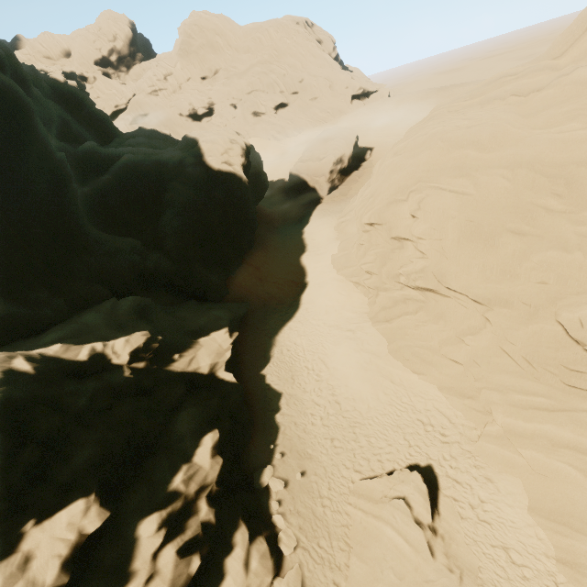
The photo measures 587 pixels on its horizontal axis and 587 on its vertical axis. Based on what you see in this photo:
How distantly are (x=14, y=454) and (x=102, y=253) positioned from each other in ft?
54.4

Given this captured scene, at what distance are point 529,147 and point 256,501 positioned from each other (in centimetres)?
1883

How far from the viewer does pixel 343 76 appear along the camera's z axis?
54.8 m

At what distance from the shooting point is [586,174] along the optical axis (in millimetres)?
10695

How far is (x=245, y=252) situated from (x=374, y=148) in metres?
26.3

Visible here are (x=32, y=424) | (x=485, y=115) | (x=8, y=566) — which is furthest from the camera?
(x=485, y=115)

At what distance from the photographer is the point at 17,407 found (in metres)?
10.1

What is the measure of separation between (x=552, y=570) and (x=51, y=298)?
27300mm

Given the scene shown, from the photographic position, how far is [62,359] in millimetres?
13195

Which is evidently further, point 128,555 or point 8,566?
point 128,555

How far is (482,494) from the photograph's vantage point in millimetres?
11633

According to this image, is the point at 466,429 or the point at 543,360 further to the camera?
the point at 466,429

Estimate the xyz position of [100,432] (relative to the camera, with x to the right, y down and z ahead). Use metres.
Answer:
(-7.44, 5.35, 11.30)

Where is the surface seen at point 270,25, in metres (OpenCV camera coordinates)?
(-4.67, -53.62, 58.66)

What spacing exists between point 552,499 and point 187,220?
91.3 ft

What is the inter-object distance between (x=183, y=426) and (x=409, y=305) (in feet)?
43.8

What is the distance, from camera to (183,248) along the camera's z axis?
85.8 feet

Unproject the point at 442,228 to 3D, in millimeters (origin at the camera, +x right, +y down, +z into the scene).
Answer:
(6649, -2885, 13094)

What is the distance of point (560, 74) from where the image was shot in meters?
12.6

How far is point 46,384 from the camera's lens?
11.7 m

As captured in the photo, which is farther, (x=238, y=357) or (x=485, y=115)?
(x=238, y=357)

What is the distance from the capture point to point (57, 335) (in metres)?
14.8

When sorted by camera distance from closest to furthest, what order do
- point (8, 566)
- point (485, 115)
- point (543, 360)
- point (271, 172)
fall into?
point (8, 566)
point (543, 360)
point (485, 115)
point (271, 172)
